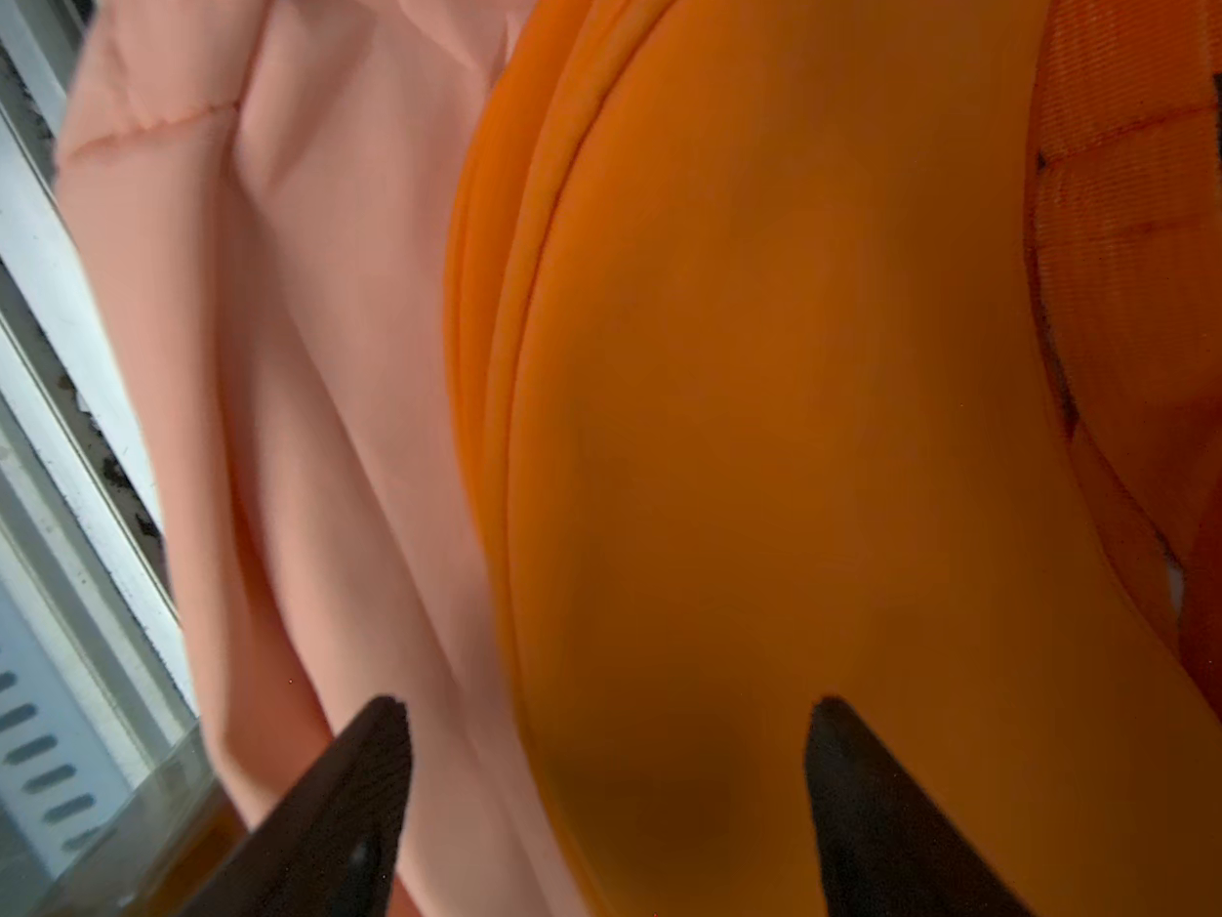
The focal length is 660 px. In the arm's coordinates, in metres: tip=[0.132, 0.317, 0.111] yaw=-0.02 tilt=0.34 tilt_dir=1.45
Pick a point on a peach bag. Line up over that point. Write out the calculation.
Peach bag: pixel (328, 310)
Going straight down, the gripper lands at: (605, 508)
Gap right in the image ≈ -0.044 m
Gap up in the image ≈ 0.058 m
Image right, in the arm's axes = (cos(yaw), sin(yaw)) = (cos(-0.02), sin(-0.02)) = (1.000, -0.020)
Image up, in the arm's axes = (-sin(yaw), cos(yaw)) = (0.020, 1.000)
Move = gap right * image right + gap up * image up = -0.044 * (1.000, -0.020) + 0.058 * (0.020, 1.000) = (-0.043, 0.059) m
Target = tip + move = (0.132, 0.317) + (-0.043, 0.059) = (0.089, 0.376) m
Length of the move = sqrt((-0.043)^2 + 0.059^2) = 0.073 m
Lined up before moving (within 0.02 m)? 0.073 >= 0.02, so no
